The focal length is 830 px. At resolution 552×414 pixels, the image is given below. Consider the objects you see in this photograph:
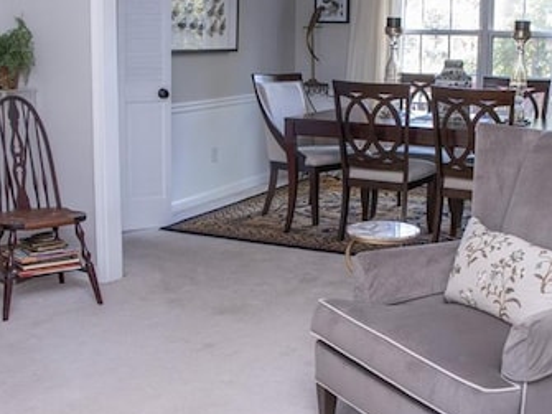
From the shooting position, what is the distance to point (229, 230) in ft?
17.8

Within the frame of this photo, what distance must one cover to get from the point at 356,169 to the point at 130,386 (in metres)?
2.35

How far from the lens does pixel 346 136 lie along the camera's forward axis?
497 cm

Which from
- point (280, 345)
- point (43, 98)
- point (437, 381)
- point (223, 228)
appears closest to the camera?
point (437, 381)

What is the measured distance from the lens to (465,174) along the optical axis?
462 centimetres

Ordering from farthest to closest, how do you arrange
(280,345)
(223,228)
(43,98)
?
(223,228), (43,98), (280,345)

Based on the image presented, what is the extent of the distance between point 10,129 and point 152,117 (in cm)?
121

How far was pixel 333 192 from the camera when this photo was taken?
21.7 feet

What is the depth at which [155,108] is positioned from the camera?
5.45m

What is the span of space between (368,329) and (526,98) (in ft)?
10.2

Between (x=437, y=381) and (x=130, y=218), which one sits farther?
(x=130, y=218)

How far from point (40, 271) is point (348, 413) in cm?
171

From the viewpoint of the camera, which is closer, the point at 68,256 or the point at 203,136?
the point at 68,256

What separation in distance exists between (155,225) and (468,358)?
3549 millimetres

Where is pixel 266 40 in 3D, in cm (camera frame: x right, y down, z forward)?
(-8, -140, 692)

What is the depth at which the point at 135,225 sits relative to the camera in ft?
18.1

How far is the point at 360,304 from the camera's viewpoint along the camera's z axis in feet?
8.75

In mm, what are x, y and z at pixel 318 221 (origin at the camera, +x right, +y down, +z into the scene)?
(288, 98, 5573)

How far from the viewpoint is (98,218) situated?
4338mm

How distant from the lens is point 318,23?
7219mm

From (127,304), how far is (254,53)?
3263 mm

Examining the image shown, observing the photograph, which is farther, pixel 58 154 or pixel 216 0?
pixel 216 0

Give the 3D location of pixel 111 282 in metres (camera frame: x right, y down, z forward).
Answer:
(-0.84, 0.39, 4.37)
